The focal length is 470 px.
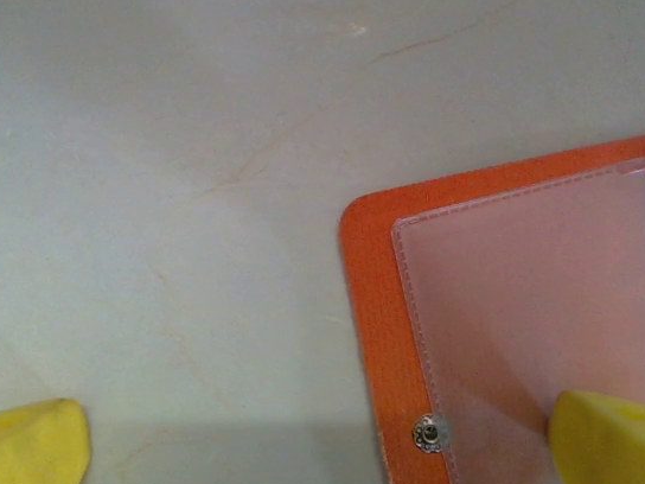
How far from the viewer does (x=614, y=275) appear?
106 mm

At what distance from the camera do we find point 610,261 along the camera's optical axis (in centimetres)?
10.6

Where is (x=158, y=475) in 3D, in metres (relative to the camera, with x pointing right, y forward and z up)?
(-0.034, 0.094, -0.048)

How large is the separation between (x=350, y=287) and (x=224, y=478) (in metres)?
0.048

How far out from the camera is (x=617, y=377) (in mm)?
105

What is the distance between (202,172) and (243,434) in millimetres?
55

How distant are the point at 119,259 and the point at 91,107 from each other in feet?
0.105

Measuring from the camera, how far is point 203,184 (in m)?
0.097

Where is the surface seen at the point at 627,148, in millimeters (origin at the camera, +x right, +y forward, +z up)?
(70, 108, 21)

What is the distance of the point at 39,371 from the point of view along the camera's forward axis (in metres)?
0.092

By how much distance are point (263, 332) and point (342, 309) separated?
17mm

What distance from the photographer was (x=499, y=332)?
0.102m

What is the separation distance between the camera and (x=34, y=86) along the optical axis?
94 millimetres

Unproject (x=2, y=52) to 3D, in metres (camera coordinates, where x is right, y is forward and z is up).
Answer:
(-0.066, 0.093, 0.039)

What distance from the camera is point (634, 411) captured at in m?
0.082

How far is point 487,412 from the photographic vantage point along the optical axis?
0.334ft

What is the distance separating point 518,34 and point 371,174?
1.85 inches

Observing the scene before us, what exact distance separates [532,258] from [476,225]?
15 millimetres
